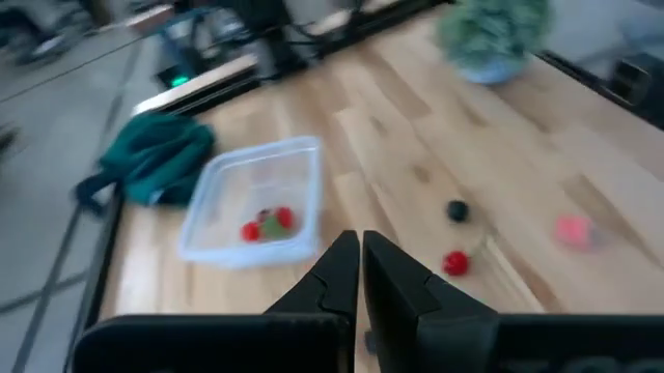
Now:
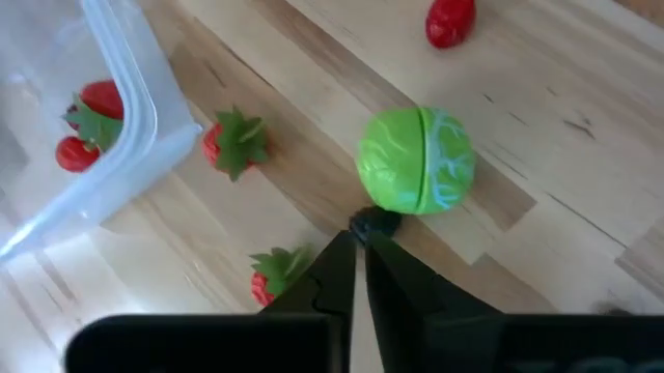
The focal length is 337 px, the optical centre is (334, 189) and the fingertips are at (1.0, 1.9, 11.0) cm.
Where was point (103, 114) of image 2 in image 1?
[280, 223]
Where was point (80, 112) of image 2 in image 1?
[269, 216]
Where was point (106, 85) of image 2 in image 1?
[289, 212]
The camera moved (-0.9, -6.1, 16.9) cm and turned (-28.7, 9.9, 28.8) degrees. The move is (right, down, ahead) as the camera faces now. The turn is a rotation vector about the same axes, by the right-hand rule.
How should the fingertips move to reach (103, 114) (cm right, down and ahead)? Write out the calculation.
Match in image 1: (280, 223)
Lens distortion: small
With the camera's turn undone = (280, 223) rotated by (28.7, -9.9, -28.8) degrees = (195, 93)
Disparity in x = 195 - 103 = 92 px
Pixels from centre = 195 - 334 = -139 px
Depth = (focal length * move right - pixels from centre * move ahead) / disparity = (337 * (-0.9) - (-139) * 16.9) / 92 = (-303.3 - (-2349.1)) / 92 = 2045.8 / 92 = 22.2 cm
Right of the camera: about -15.4 cm
Down from the camera: about -5.0 cm
Offset = (right, down, depth) - fingertips = (-15.4, -5.0, 22.2) - (1.0, 1.9, 11.0) = (-16.4, -6.9, 11.2) cm
Between the fingers? no
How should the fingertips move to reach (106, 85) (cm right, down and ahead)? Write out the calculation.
Match in image 1: (289, 212)
Lens distortion: small
With the camera's turn undone = (289, 212) rotated by (28.7, -9.9, -28.8) degrees = (196, 77)
Disparity in x = 196 - 106 = 90 px
Pixels from centre = 196 - 334 = -138 px
Depth = (focal length * move right - pixels from centre * move ahead) / disparity = (337 * (-0.9) - (-138) * 16.9) / 90 = (-303.3 - (-2332.2)) / 90 = 2028.9 / 90 = 22.5 cm
Right of the camera: about -15.4 cm
Down from the camera: about -7.1 cm
Offset = (right, down, depth) - fingertips = (-15.4, -7.1, 22.5) - (1.0, 1.9, 11.0) = (-16.4, -9.0, 11.5) cm
Between the fingers? no
